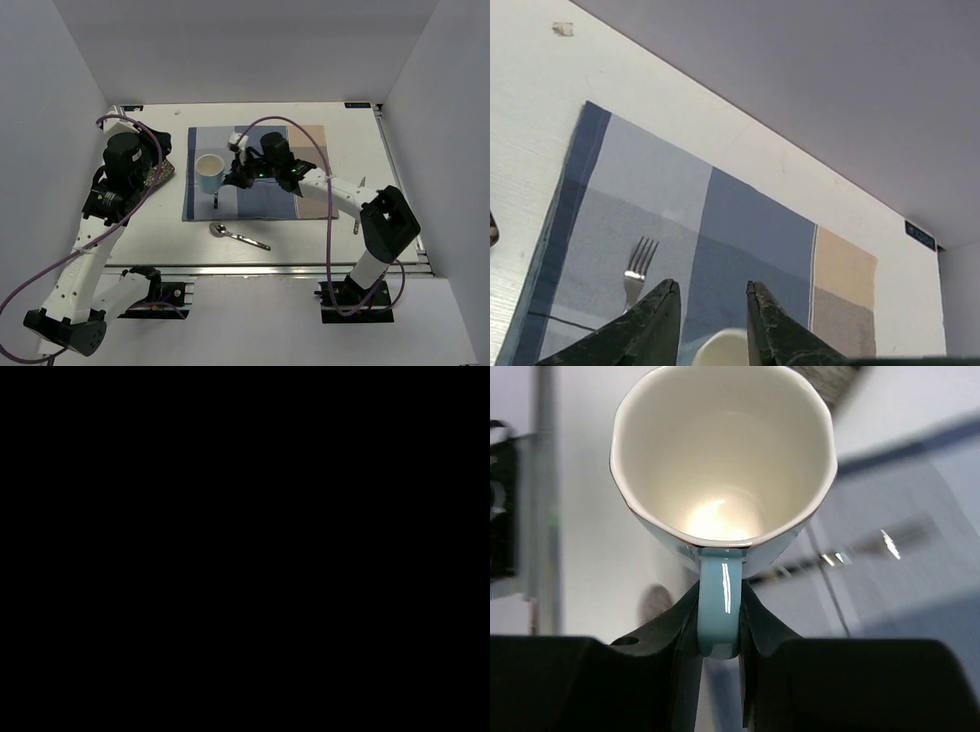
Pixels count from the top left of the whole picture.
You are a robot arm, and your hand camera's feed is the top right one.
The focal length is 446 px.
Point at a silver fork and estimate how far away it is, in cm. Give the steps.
Pixel: (637, 269)
Endpoints: (624, 304), (648, 238)
Apparent span = √((648 − 624)² + (304 − 238)²) = 70 px
Physical span ≈ 8.5 cm
Depth = focal length × physical span ÷ apparent span = 446 × 8.5 ÷ 70 = 54.2 cm
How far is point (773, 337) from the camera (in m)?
0.094
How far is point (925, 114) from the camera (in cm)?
67.5
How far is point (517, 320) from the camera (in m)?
0.426
